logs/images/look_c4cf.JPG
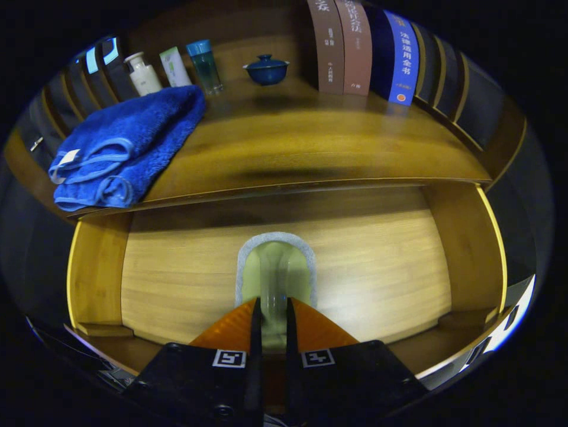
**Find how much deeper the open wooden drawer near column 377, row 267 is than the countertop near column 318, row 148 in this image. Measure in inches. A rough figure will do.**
by 2 inches

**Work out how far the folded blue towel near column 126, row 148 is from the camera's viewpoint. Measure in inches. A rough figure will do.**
The camera is 4 inches from the folded blue towel near column 126, row 148.

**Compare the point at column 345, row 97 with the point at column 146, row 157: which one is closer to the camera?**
The point at column 146, row 157 is nearer.

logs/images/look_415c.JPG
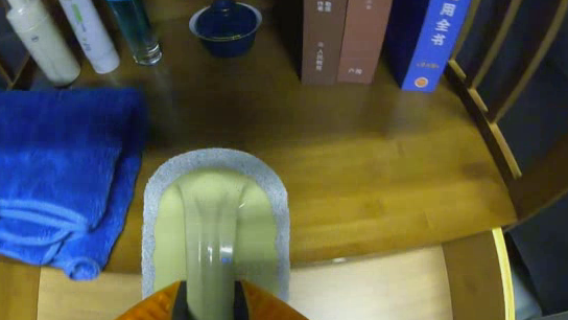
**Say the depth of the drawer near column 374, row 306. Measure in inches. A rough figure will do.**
Depth: 13 inches.

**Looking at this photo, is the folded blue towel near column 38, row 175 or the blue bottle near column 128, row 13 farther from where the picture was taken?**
My answer is the blue bottle.

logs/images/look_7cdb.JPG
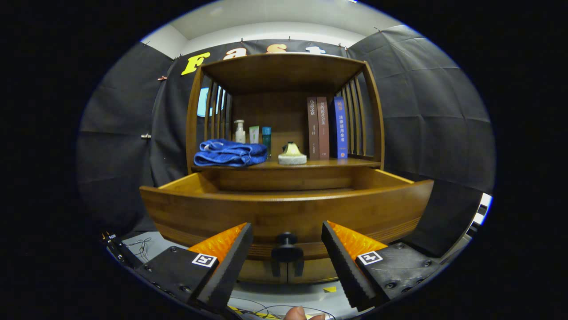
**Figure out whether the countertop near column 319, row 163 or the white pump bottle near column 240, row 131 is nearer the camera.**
The countertop is closest.

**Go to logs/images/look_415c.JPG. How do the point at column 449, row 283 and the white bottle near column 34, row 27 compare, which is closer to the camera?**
The white bottle near column 34, row 27 is in front.

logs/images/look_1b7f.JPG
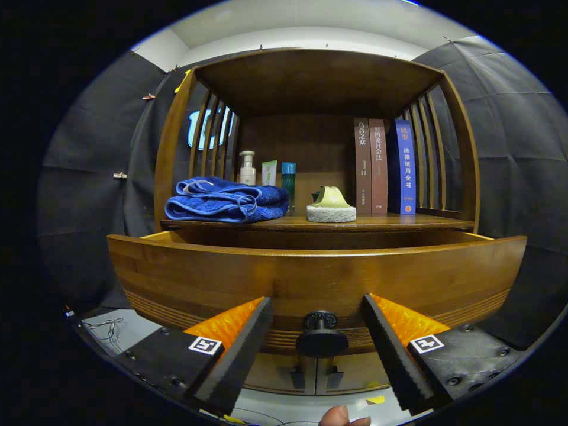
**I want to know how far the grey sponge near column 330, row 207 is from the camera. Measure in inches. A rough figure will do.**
It's roughly 10 inches from the lens.

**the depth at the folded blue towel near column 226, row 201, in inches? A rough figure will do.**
Approximately 11 inches.

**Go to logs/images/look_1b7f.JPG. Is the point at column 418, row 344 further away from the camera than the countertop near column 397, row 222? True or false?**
false

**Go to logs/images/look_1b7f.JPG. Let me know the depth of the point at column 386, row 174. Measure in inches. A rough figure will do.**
Around 16 inches.

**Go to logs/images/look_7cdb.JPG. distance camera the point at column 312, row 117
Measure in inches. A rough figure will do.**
Around 20 inches.

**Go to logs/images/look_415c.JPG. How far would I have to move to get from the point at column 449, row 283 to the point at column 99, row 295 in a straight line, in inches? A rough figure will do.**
About 16 inches apart.

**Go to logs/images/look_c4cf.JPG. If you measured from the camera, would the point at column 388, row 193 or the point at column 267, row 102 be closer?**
The point at column 267, row 102 is nearer the lens.

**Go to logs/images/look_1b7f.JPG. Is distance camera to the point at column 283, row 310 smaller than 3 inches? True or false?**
false

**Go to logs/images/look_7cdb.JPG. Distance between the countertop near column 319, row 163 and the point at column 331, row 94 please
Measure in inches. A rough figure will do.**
I get 20 inches.

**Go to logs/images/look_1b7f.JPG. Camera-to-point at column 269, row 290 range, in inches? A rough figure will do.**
6 inches, roughly.

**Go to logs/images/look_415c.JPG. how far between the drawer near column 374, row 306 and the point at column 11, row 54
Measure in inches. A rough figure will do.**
Estimated: 22 inches.

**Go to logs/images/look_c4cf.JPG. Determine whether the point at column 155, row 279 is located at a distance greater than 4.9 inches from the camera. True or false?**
true

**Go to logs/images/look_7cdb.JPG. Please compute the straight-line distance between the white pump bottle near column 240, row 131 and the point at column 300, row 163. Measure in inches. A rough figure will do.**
Close to 14 inches.

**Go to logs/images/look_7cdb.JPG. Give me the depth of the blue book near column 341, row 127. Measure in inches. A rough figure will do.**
Depth: 19 inches.

